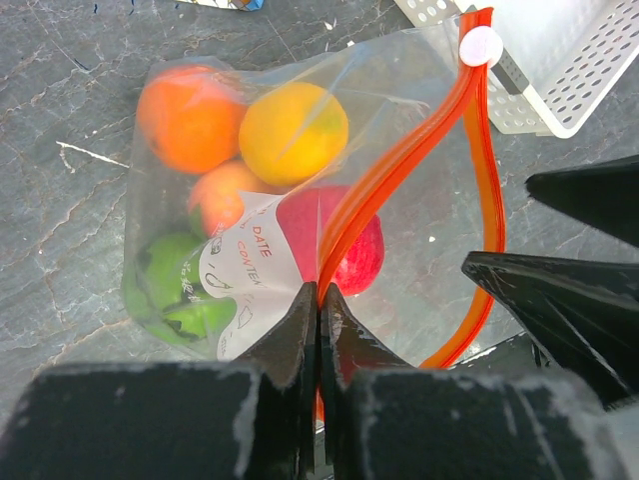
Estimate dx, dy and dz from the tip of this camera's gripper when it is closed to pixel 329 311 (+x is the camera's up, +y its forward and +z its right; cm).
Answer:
(-0.1, -3.9, 0.4)

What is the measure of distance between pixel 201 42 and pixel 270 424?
1.110ft

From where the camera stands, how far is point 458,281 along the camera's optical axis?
0.421 metres

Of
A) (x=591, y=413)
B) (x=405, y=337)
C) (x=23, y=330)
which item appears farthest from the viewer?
(x=405, y=337)

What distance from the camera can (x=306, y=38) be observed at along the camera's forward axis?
0.336m

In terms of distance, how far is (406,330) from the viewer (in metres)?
0.412

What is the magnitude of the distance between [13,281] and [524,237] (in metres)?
0.491

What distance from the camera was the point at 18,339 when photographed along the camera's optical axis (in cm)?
30.9

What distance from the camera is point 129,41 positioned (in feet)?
0.980

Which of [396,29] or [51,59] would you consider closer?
[51,59]

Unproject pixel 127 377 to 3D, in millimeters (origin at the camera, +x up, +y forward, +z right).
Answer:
(-12, 33, -17)

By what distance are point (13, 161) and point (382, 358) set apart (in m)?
0.334

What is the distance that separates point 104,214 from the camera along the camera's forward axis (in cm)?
31.2

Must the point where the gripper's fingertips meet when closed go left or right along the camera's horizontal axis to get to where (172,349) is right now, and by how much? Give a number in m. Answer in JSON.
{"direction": "left", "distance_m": 0.134}

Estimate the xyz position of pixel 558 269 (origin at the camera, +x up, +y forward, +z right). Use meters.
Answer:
(-0.011, 0.145, 0.088)

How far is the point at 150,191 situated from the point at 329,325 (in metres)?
0.271

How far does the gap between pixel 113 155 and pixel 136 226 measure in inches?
2.32

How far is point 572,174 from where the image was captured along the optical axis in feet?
0.613

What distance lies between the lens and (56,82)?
0.949 feet

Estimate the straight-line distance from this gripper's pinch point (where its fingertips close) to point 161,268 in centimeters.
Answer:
21.8

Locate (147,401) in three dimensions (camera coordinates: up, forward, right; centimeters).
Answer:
(-1.3, 3.2, -1.5)

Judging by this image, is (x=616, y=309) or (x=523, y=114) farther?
(x=523, y=114)

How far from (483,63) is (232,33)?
9.31 inches

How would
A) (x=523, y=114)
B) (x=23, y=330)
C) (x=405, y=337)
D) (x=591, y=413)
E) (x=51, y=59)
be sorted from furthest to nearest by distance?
(x=405, y=337)
(x=523, y=114)
(x=23, y=330)
(x=51, y=59)
(x=591, y=413)

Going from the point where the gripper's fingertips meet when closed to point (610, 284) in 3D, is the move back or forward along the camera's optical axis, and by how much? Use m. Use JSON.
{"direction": "back", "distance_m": 0.020}

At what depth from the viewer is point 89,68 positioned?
29.4cm

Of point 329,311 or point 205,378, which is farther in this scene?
point 329,311
